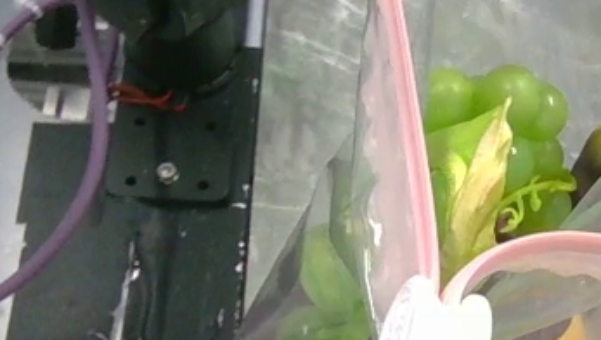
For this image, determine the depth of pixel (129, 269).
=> 17.5 inches.
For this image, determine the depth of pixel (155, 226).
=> 18.0 inches.
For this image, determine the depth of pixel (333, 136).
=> 19.4 inches.
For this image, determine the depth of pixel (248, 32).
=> 20.7 inches.
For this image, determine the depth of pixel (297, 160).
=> 19.1 inches.
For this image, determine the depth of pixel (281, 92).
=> 20.0 inches.
